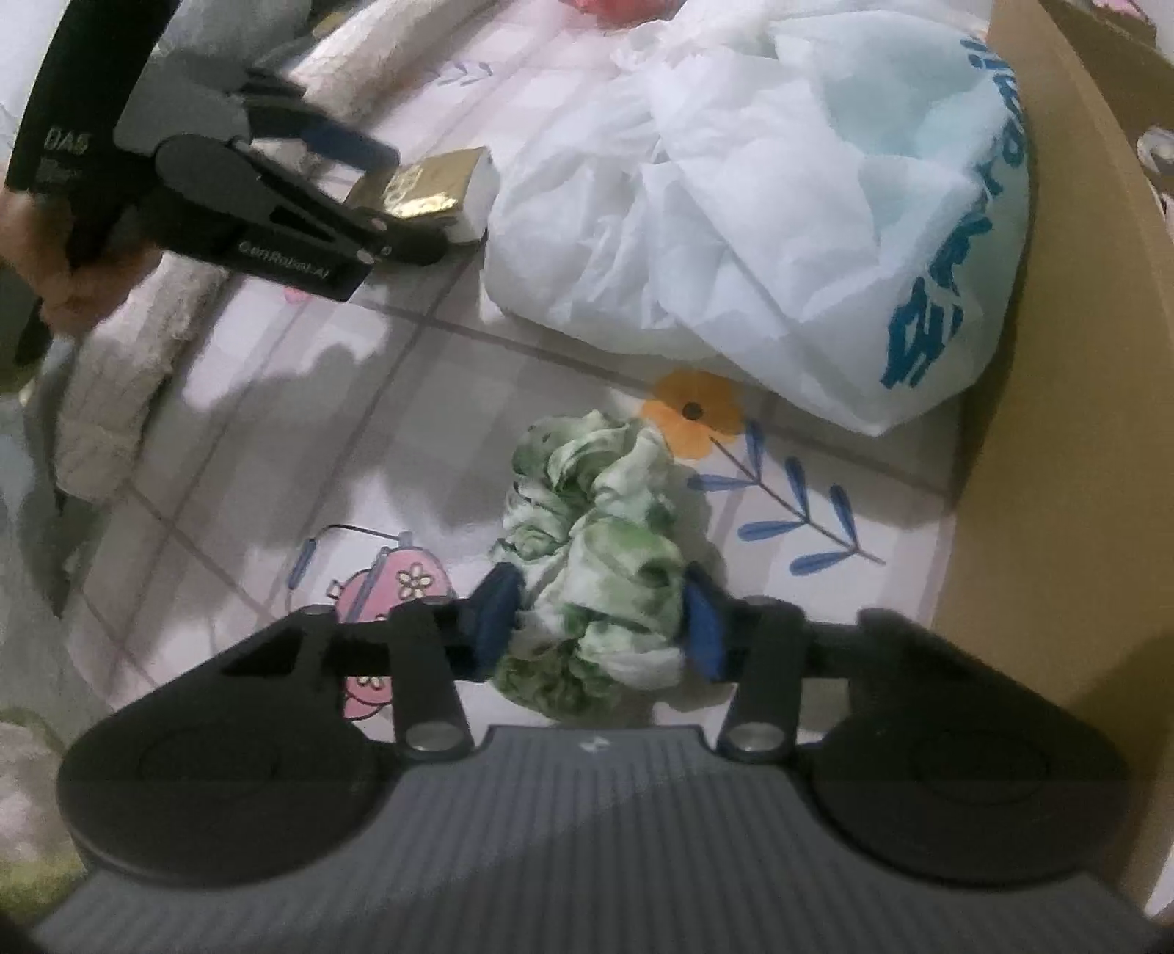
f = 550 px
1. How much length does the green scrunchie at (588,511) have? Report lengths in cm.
I'd say 7.6 cm.
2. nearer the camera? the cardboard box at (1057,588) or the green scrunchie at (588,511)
The cardboard box.
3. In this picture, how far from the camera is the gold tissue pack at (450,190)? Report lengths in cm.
It's about 21.1 cm away.
